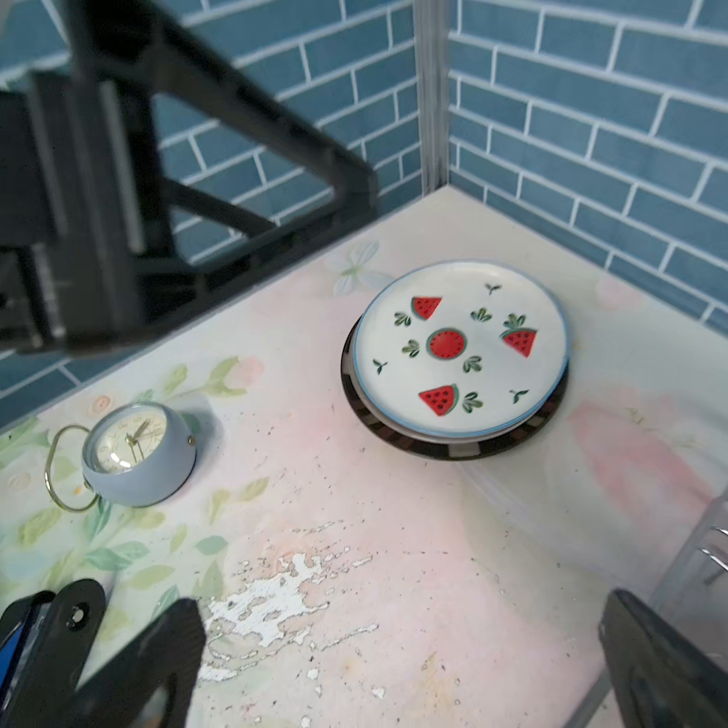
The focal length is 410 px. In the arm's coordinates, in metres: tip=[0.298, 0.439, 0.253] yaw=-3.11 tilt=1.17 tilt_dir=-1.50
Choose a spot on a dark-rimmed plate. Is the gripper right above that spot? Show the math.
Dark-rimmed plate: pixel (454, 450)
Going straight down, the gripper lands at: (424, 706)
Offset right in the image ≈ 0.035 m
Offset up in the image ≈ 0.164 m
Image right, in the arm's axes = (cos(yaw), sin(yaw)) = (cos(-3.11), sin(-3.11)) = (-1.000, -0.032)
Image up, in the arm's axes = (-sin(yaw), cos(yaw)) = (0.032, -1.000)
Move = offset right × image right + offset up × image up = 0.035 × (-1.000, -0.032) + 0.164 × (0.032, -1.000) = (-0.030, -0.165) m
Goal = tip + move = (0.298, 0.439) + (-0.030, -0.165) = (0.268, 0.274) m
Length of the move = √((-0.030)² + (-0.165)²) = 0.168 m
Lined up (within 0.02 m)? 0.168 ≥ 0.02, so no
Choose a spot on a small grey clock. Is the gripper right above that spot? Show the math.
Small grey clock: pixel (138, 453)
Going straight down, the gripper lands at: (424, 706)
Offset right in the image ≈ -0.241 m
Offset up in the image ≈ 0.167 m
Image right, in the arm's axes = (cos(yaw), sin(yaw)) = (cos(-3.11), sin(-3.11)) = (-1.000, -0.032)
Image up, in the arm's axes = (-sin(yaw), cos(yaw)) = (0.032, -1.000)
Move = offset right × image right + offset up × image up = -0.241 × (-1.000, -0.032) + 0.167 × (0.032, -1.000) = (0.246, -0.159) m
Goal = tip + move = (0.298, 0.439) + (0.246, -0.159) = (0.544, 0.280) m
Length of the move = √(0.246² + (-0.159)²) = 0.293 m
Lined up (within 0.02 m)? 0.293 ≥ 0.02, so no
